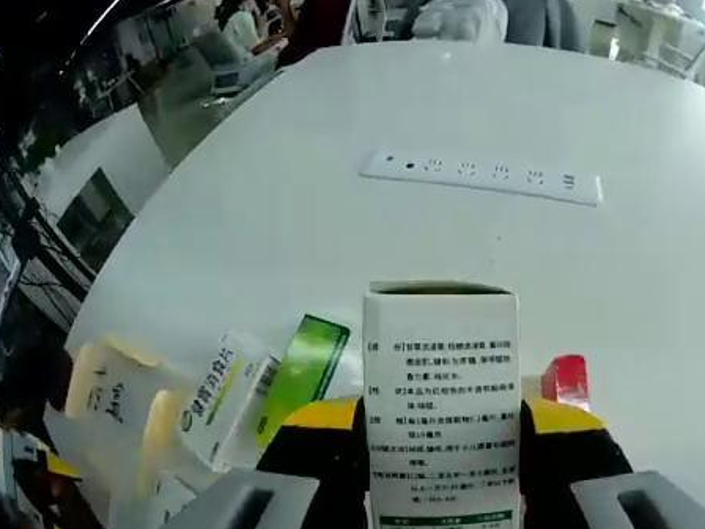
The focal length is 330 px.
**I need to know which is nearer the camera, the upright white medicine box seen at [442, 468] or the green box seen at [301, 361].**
The upright white medicine box.

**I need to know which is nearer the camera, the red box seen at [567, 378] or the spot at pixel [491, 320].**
The spot at pixel [491, 320].

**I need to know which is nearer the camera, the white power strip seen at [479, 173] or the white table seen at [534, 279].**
The white table.

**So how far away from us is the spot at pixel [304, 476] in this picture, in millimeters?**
Roughly 69 mm.

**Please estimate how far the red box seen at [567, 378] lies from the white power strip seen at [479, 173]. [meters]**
Roughly 0.27 m.

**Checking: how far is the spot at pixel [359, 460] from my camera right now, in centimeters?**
Roughly 8 cm.

